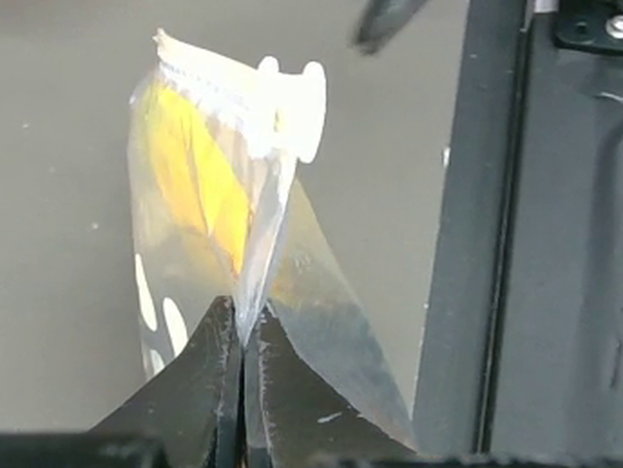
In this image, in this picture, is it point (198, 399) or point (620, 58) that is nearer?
point (198, 399)

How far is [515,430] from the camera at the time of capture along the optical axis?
0.379 meters

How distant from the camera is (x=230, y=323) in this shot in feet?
0.416

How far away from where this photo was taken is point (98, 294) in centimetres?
39.4

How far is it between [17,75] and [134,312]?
171mm

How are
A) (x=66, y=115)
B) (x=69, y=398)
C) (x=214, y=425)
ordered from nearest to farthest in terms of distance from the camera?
(x=214, y=425) < (x=69, y=398) < (x=66, y=115)

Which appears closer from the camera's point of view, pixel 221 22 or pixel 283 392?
pixel 283 392

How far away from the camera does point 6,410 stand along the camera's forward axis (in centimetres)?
37.7

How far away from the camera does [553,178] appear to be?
0.415 meters

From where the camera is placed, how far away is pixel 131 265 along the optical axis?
1.308ft

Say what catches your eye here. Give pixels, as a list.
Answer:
- white slider (296, 106)

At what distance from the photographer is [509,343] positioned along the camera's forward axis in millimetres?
391

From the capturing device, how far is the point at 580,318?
0.394 m

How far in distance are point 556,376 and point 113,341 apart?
0.239m

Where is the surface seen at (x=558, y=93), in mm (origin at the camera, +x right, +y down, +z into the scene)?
(143, -82, 428)

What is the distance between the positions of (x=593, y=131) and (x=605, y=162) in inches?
0.77

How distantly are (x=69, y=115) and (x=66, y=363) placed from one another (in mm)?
150

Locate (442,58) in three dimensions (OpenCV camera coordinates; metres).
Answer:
(0.078, -0.106, 0.436)
